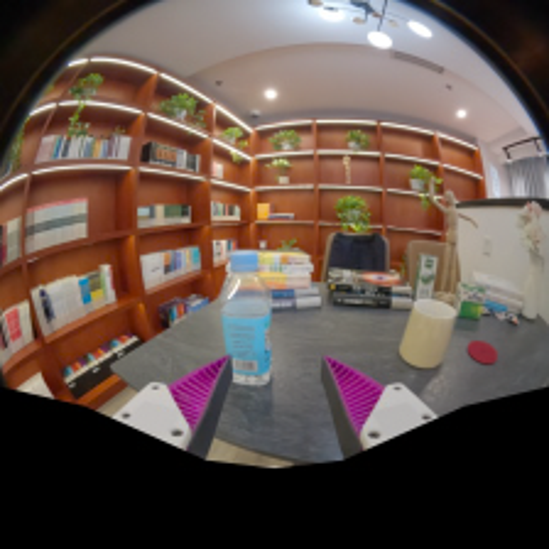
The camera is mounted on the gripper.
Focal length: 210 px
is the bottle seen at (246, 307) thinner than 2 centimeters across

no

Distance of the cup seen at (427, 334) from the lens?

Roughly 230 millimeters.

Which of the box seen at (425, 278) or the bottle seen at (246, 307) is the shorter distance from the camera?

The bottle, by the look of it.

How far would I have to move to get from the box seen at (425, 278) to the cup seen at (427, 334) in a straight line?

They're about 311 millimeters apart.

